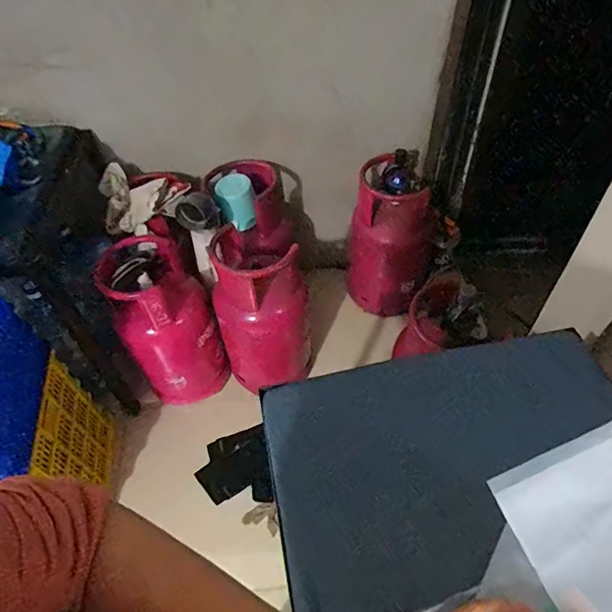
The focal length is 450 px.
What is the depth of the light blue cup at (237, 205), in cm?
151.8
